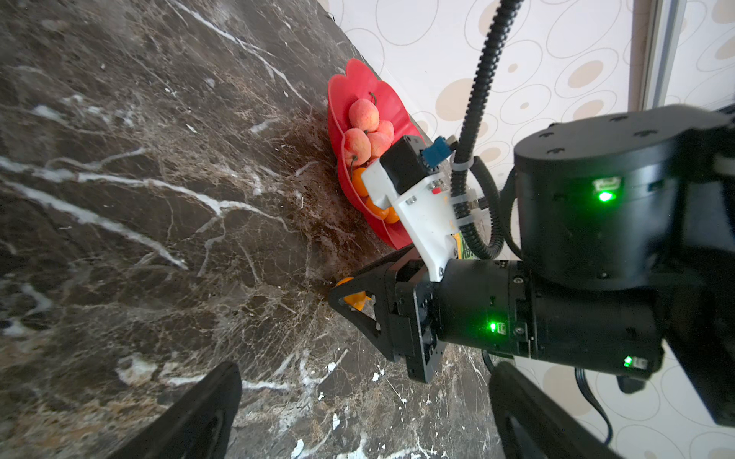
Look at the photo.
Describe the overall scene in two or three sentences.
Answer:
A black robot arm with green indicator lights and a white bracket reaches over a dark brown, marble-patterned surface with white veins. Near it is a red bowl with a wavy rim holding peach-like and orange items. Behind is a pale surface patterned with circles and ovals, and two dark, blurry shapes appear at the bottom edge of the view.
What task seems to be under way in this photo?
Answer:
A robot arm seems to be moving fruit-like items into or out of a container on the table.
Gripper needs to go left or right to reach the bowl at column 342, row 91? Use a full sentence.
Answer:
The side of the gripper that the bowl at column 342, row 91 is on is the left.
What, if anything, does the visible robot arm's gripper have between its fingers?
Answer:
It has a small orange-yellow object between its black fingers.
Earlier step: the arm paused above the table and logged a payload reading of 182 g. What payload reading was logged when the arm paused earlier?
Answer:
182 g
